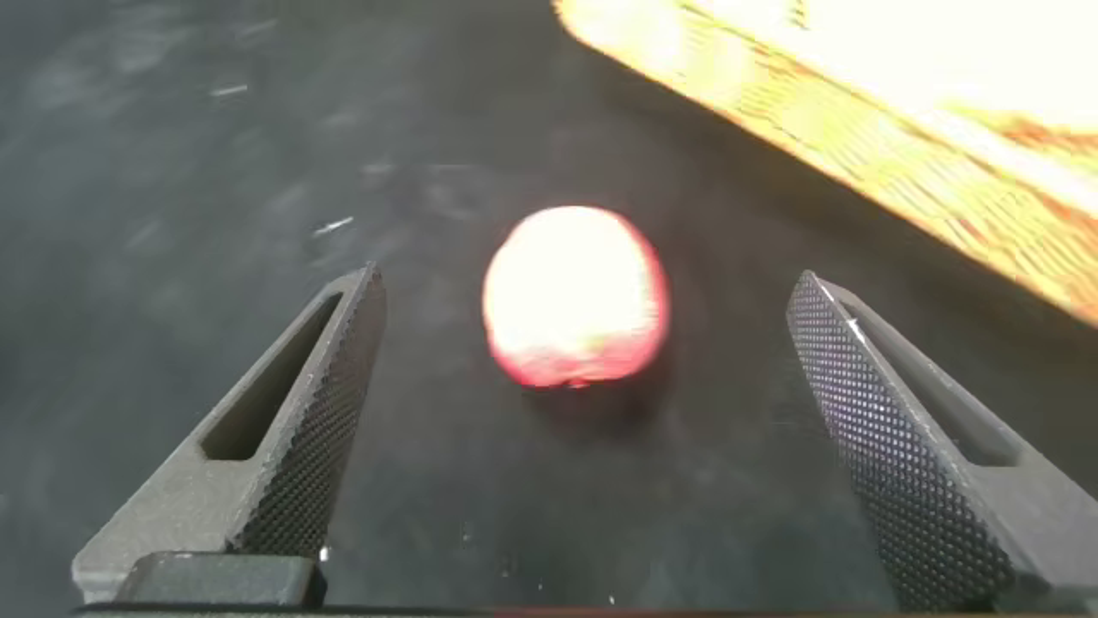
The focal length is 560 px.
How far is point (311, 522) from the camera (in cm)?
8.8
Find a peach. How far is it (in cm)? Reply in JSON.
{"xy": [573, 296], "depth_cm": 19.2}
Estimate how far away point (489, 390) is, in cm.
25.6
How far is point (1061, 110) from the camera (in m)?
0.178
